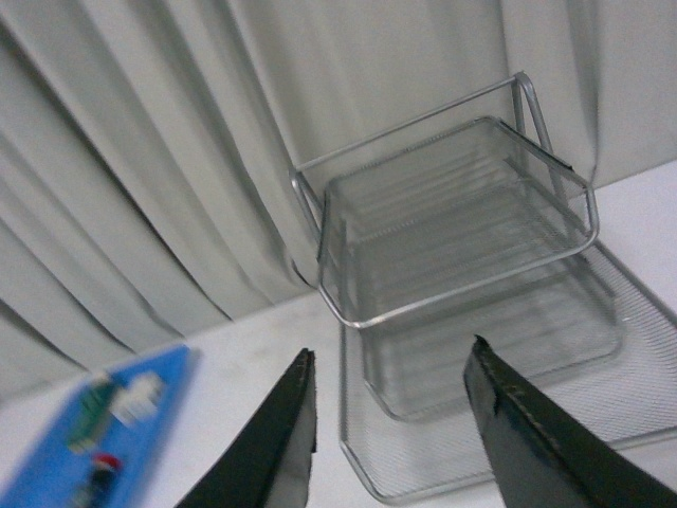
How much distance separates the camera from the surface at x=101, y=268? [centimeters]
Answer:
roughly 72.5 centimeters
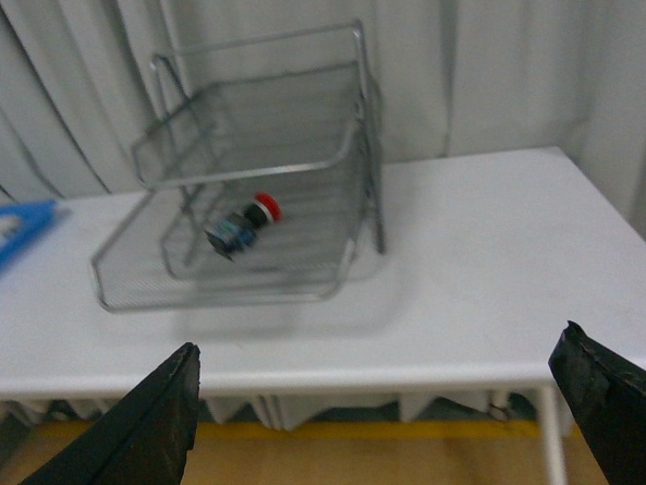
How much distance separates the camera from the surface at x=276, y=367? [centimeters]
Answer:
roughly 44.4 centimeters
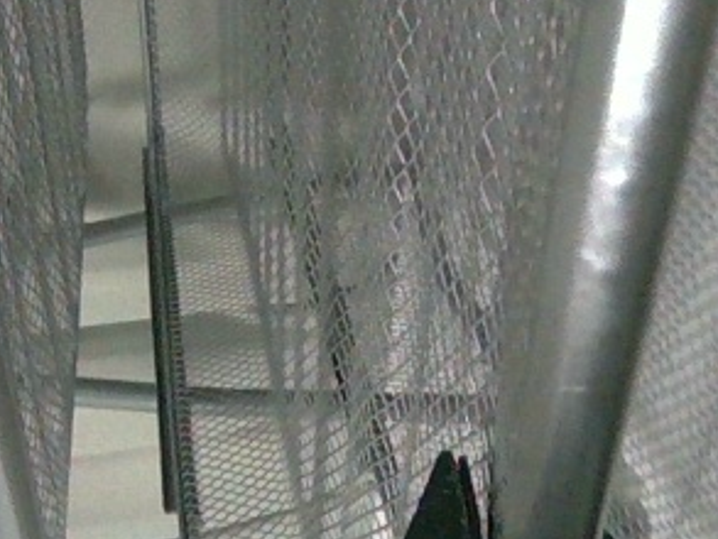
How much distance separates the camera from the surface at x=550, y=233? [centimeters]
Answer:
roughly 7.1 centimeters
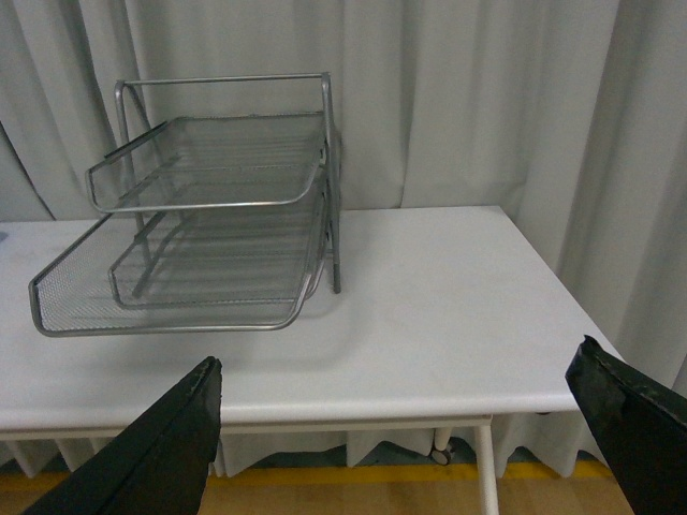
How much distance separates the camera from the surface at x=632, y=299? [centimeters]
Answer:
roughly 78.9 centimeters
